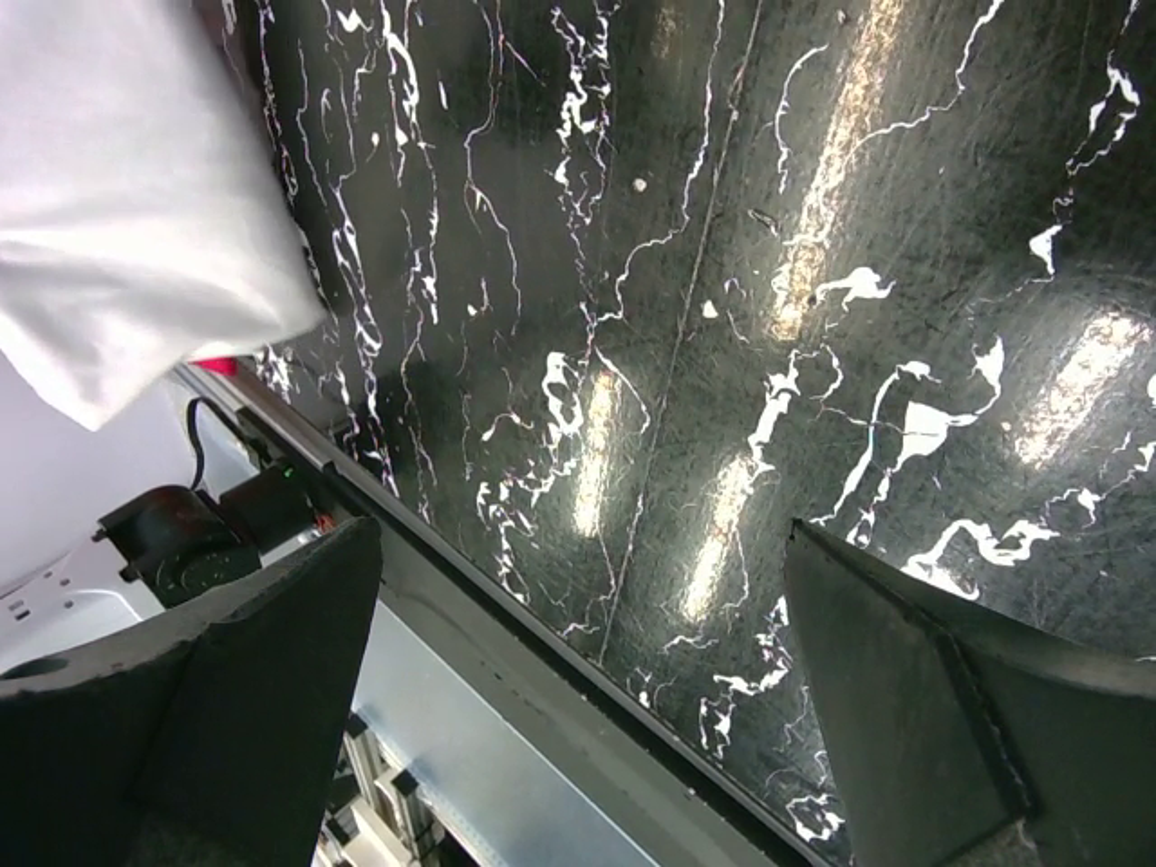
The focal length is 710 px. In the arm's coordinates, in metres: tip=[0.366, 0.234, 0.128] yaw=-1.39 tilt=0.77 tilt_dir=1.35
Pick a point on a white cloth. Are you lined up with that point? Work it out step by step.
White cloth: at (150, 242)
Going straight down, the gripper lands at: (828, 343)
Offset right in the image ≈ -0.339 m
Offset up in the image ≈ -0.017 m, ignoring height (the point only appears above the landing spot because of the viewpoint)
Image right, in the arm's axes = (cos(yaw), sin(yaw)) = (cos(-1.39), sin(-1.39)) = (0.180, -0.984)
Image up, in the arm's axes = (-sin(yaw), cos(yaw)) = (0.984, 0.180)
Move = offset right × image right + offset up × image up = -0.339 × (0.180, -0.984) + (-0.017) × (0.984, 0.180) = (-0.078, 0.331) m
Target = tip + move = (0.366, 0.234) + (-0.078, 0.331) = (0.288, 0.565) m
Distance to move = √((-0.078)² + 0.331²) = 0.340 m
Lined up (within 0.02 m)? 0.340 ≥ 0.02, so no
